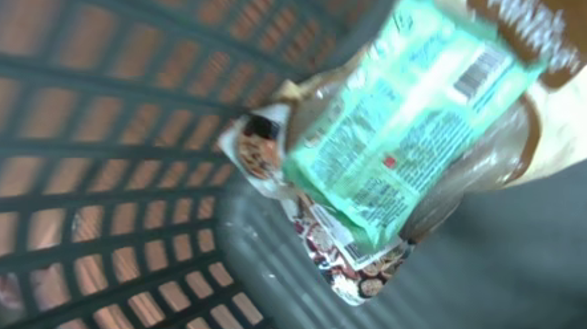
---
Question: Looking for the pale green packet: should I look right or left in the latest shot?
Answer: right

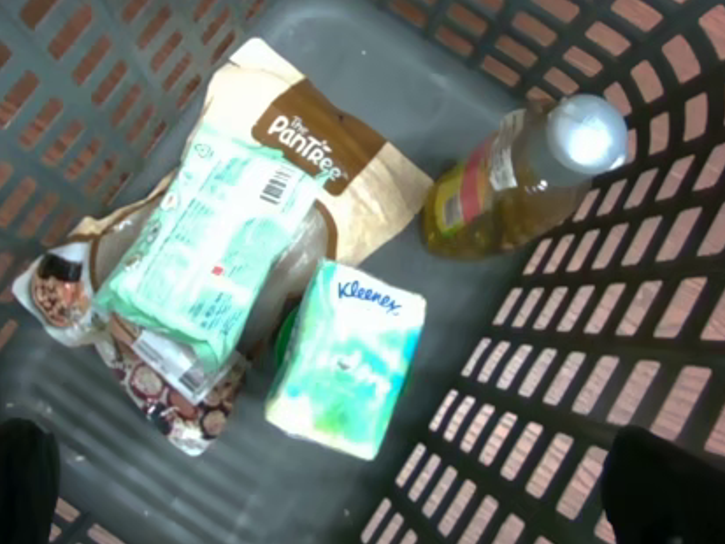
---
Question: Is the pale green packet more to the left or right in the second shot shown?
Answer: left

